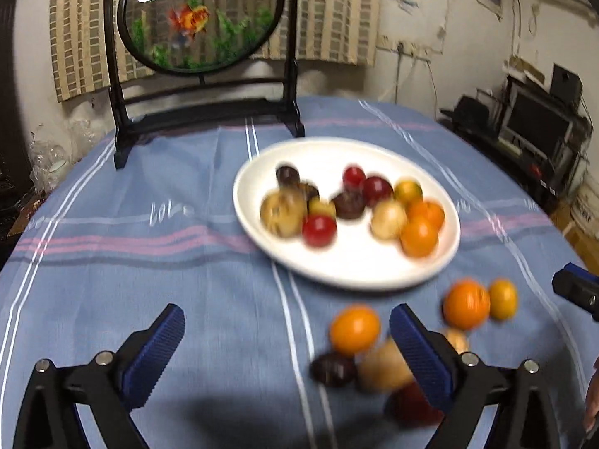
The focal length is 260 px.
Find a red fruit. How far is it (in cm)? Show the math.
Location: (319, 229)
Edges: (302, 231), (336, 231)
Size in pixels = 336 − 302 = 34 px
True size ≈ 3.1 cm
Distance = focal length × true size / size in pixels = 260 × 3.1 / 34 = 23.7 cm
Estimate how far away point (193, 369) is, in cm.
15.4
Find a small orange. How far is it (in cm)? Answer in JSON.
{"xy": [356, 327], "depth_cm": 15.5}
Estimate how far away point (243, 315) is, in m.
0.190
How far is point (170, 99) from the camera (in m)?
0.910
